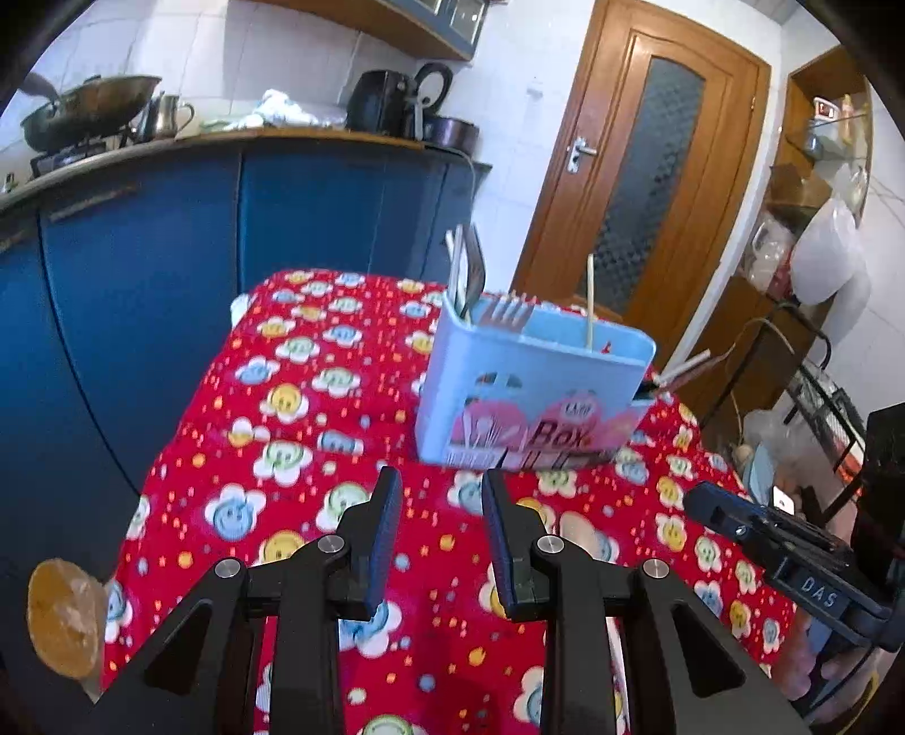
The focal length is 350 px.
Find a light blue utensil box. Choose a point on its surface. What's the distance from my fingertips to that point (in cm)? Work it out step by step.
Where the fingertips would meet: pixel (444, 478), depth ≈ 13.1 cm
Light blue utensil box: pixel (532, 399), depth ≈ 22.4 cm
Forward = object depth - fingertip depth = 22.4 - 13.1 = 9.3 cm
Right of the fingertips ≈ 5.8 cm
Down from the fingertips ≈ -2.7 cm
Distance = √(forward² + right² + down²) = √(9.3² + 5.8² + (-2.7)²) = 11.3 cm
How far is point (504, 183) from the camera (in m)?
1.40
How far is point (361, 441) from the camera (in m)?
0.27
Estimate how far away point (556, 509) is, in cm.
23.8
